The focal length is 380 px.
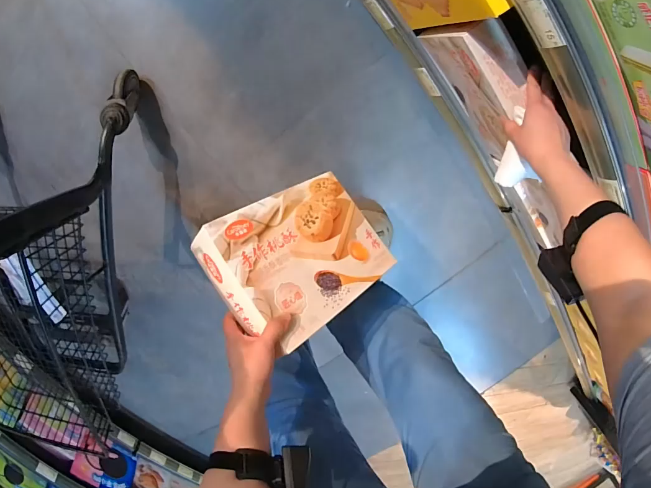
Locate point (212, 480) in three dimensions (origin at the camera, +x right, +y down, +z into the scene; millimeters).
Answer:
(-115, 241, 320)

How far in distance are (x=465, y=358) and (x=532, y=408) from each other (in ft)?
2.456

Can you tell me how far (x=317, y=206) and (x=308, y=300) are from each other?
0.529 feet

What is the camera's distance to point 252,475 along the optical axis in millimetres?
340

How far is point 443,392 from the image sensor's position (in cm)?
48.4

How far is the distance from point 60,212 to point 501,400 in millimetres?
1777

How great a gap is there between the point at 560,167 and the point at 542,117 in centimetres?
8.4

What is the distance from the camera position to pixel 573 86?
1.063 ft

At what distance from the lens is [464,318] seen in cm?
121.5

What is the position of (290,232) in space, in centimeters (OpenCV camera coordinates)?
(-5.0, -1.7, 54.9)

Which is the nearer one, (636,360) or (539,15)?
(636,360)

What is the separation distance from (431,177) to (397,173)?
9.2 cm

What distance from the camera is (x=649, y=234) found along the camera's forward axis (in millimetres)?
368

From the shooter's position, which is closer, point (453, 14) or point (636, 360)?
point (636, 360)

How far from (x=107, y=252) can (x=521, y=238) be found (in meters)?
0.967

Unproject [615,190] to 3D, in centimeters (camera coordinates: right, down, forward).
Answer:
(36.1, -5.6, 37.3)

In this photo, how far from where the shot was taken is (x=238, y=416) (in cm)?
38.7

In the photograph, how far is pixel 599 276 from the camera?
0.947 feet

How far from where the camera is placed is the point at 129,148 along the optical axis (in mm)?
789

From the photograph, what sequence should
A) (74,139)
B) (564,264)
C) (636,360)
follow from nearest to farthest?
(636,360) → (564,264) → (74,139)

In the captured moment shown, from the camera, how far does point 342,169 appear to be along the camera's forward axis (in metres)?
0.877

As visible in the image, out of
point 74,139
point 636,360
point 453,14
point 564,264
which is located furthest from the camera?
point 74,139
